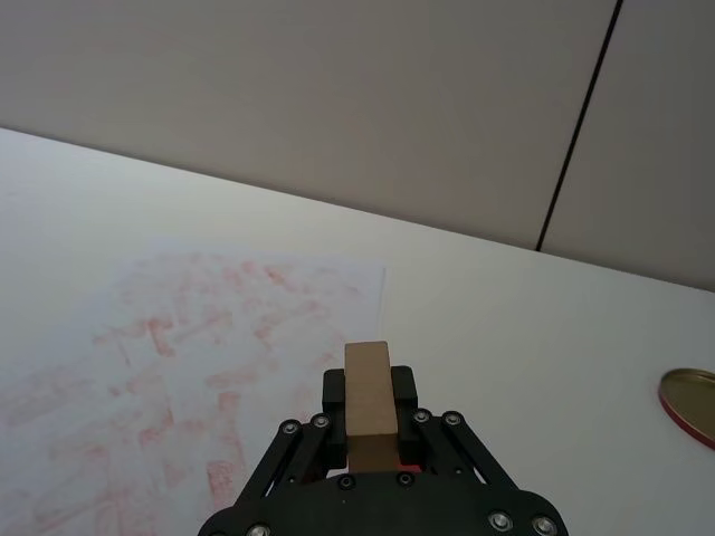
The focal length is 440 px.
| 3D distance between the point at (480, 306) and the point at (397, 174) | 19 cm. |
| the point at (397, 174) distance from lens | 46 cm. |
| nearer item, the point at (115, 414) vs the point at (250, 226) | The point at (115, 414). |
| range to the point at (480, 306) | 34 cm. |
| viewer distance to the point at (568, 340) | 31 cm. |
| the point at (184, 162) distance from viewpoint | 53 cm. |
